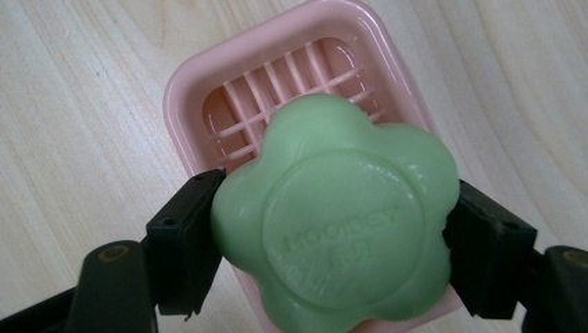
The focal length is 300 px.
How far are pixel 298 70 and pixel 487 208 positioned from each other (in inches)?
3.12

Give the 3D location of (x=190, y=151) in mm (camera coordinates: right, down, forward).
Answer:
(-36, -5, 106)

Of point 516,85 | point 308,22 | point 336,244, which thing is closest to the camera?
point 336,244

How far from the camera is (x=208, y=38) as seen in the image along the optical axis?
0.442 ft

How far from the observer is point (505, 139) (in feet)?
0.44

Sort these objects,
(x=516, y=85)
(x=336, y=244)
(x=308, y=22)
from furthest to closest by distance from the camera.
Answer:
(x=516, y=85) > (x=308, y=22) > (x=336, y=244)

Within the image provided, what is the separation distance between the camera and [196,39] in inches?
5.31

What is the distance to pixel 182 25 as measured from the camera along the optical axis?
5.30 inches

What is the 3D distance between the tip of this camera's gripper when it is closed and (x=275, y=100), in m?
0.04

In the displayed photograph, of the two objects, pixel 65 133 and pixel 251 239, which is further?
pixel 65 133

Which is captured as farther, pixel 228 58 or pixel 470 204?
pixel 228 58

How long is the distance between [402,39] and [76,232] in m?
0.17

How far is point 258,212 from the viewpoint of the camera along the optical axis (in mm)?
70

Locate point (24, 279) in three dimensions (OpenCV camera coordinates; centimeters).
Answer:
(-12.8, 5.4, 14.3)

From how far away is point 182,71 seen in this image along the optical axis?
105 mm

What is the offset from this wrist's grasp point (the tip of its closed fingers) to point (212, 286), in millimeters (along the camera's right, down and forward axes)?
(-46, 47, 28)

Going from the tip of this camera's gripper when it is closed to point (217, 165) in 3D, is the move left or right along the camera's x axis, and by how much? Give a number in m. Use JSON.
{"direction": "left", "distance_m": 0.037}

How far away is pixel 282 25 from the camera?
103 mm

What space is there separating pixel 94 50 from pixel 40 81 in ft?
0.10

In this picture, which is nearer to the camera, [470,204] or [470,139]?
[470,204]

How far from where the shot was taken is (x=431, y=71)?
133 millimetres

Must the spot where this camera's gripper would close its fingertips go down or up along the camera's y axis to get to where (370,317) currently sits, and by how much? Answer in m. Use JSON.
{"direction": "down", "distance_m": 0.028}

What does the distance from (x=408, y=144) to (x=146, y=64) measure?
12.1 cm

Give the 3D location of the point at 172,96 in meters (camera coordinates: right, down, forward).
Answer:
(-0.042, -0.025, 0.105)

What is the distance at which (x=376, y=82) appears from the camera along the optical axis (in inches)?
4.26

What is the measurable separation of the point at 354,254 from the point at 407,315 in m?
0.02

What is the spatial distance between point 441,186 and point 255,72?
0.08 m
